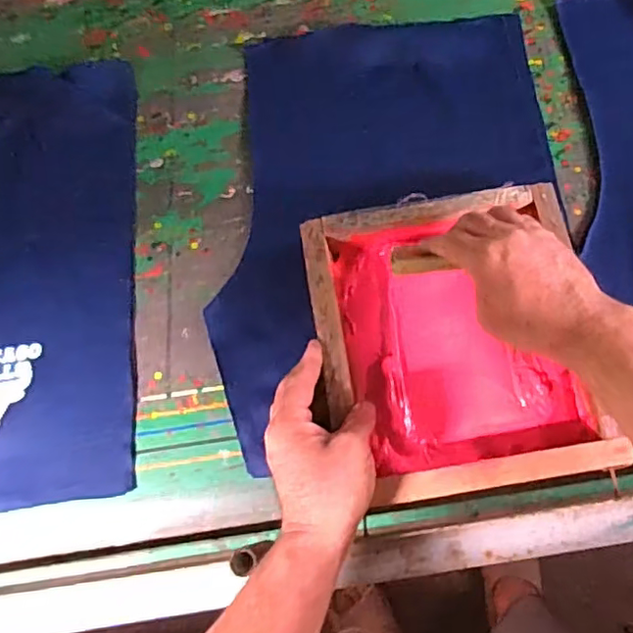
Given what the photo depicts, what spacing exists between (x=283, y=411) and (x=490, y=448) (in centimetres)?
19.2

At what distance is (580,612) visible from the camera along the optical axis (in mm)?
1250

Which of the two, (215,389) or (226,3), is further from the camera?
(226,3)

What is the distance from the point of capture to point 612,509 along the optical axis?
1.587 feet

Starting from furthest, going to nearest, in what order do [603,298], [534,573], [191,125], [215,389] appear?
[534,573]
[191,125]
[215,389]
[603,298]

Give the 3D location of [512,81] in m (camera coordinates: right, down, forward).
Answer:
(0.221, -0.263, 0.609)

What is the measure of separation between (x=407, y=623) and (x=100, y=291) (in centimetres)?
98.4

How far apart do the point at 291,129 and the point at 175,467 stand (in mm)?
351

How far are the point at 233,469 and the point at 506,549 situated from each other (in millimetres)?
254

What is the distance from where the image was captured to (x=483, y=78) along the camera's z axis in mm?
614

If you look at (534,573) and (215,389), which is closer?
(215,389)

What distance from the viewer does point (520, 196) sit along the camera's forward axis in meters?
0.52

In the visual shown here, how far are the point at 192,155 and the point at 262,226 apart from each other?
127 mm

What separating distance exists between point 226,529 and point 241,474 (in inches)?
1.99

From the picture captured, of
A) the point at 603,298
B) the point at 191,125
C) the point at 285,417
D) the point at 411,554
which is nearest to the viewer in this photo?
the point at 603,298

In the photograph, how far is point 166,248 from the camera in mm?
626

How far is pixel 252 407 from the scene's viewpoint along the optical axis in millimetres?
551

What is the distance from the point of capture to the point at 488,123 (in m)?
0.60

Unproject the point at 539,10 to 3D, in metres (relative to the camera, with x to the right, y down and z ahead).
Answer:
(0.264, -0.362, 0.635)

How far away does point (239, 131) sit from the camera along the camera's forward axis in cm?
65.0

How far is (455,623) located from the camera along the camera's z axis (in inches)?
48.43

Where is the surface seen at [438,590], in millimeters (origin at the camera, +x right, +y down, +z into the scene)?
(267, 580, 1241)
